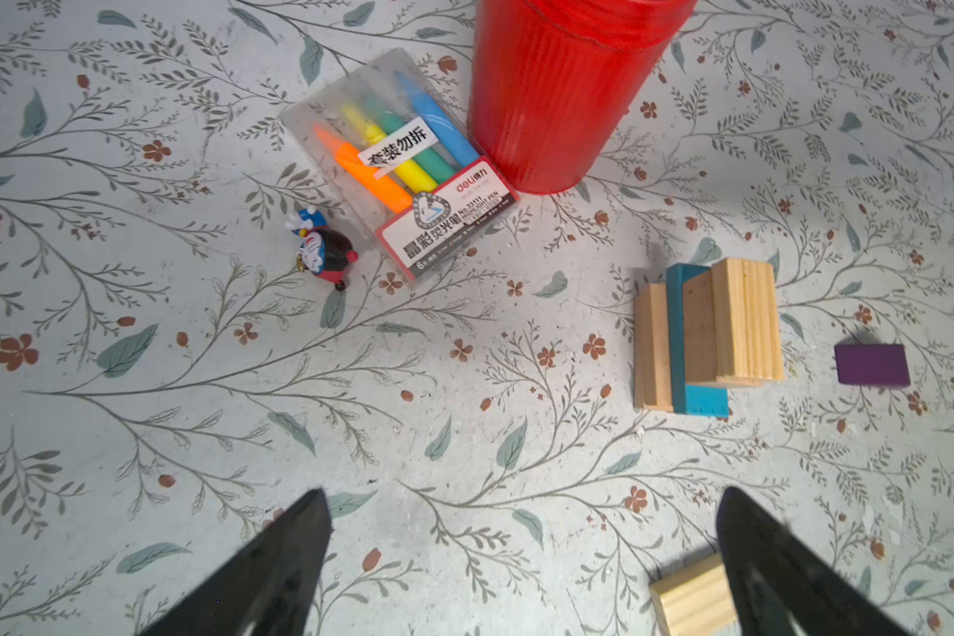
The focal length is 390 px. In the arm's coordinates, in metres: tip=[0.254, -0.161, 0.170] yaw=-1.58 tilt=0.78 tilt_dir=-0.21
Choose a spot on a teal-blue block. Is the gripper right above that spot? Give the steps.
Teal-blue block: pixel (694, 399)
Going straight down, the gripper lands at: (469, 454)
Offset right in the picture ≈ 0.131 m
Offset up in the picture ≈ 0.029 m
Picture right, in the arm's axes = (cos(yaw), sin(yaw)) = (cos(-1.58), sin(-1.58)) = (-0.009, -1.000)
Picture up, in the arm's axes = (-sin(yaw), cos(yaw)) = (1.000, -0.009)
Move = offset right × picture right + offset up × picture up = 0.131 × (-0.009, -1.000) + 0.029 × (1.000, -0.009) = (0.028, -0.131) m
New position = tip + move = (0.254, -0.161) + (0.028, -0.131) = (0.282, -0.292) m
Length of the move = √(0.028² + (-0.131)²) = 0.134 m
Lined up (within 0.02 m)? 0.134 ≥ 0.02, so no
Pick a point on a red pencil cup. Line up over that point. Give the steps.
Red pencil cup: pixel (570, 42)
Going straight down, the gripper lands at: (469, 454)
Offset right in the picture ≈ 0.029 m
Offset up in the picture ≈ 0.169 m
Picture right, in the arm's axes = (cos(yaw), sin(yaw)) = (cos(-1.58), sin(-1.58)) = (-0.009, -1.000)
Picture up, in the arm's axes = (-sin(yaw), cos(yaw)) = (1.000, -0.009)
Move = offset right × picture right + offset up × picture up = 0.029 × (-0.009, -1.000) + 0.169 × (1.000, -0.009) = (0.169, -0.031) m
New position = tip + move = (0.254, -0.161) + (0.169, -0.031) = (0.423, -0.192) m
Length of the move = √(0.169² + (-0.031)²) = 0.172 m
Lined up before the move (within 0.02 m)? 0.172 ≥ 0.02, so no
